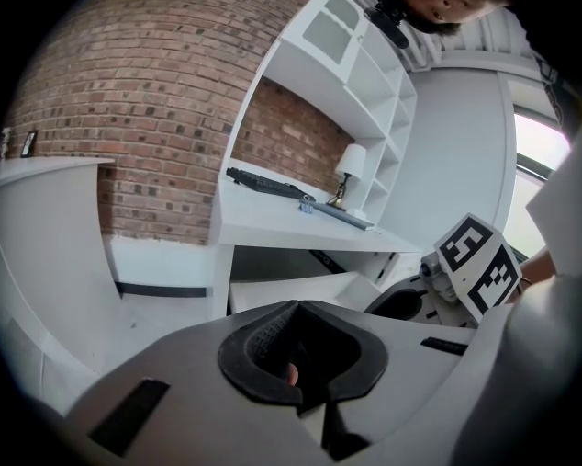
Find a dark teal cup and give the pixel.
There isn't a dark teal cup in this view.
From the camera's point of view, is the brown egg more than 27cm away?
I can't see the brown egg here.
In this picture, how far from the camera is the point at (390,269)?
33cm
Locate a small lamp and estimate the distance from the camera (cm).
(350,164), 65cm
